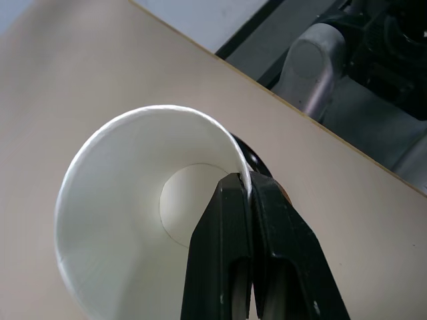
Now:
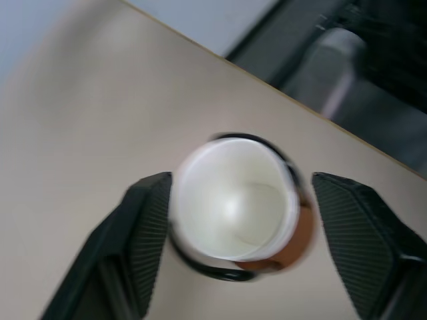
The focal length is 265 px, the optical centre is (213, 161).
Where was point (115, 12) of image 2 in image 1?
out of view
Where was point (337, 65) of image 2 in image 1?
[317, 61]
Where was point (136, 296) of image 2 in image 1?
on the gripper
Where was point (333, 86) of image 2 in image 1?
[313, 82]
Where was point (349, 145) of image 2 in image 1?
[322, 141]
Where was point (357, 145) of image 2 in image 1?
[330, 141]
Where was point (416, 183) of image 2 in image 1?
[388, 182]
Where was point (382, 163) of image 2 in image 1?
[355, 160]
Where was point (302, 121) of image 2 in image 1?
[275, 115]
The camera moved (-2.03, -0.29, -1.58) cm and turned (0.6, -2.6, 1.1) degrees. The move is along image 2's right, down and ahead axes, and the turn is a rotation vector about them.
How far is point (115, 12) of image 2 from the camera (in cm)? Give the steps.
Match in image 1: out of view, so can't triangulate
Estimated depth ~ 43.8 cm
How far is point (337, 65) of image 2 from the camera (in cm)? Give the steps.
Match in image 1: (317, 61)
Lens distortion: small
Without the rotation = (317, 61) rotated by (-0.6, 2.6, -1.1) degrees = (329, 60)
Parallax in x = 329 - 337 = -8 px, too small to triangulate
Estimated depth ~ 43.2 cm
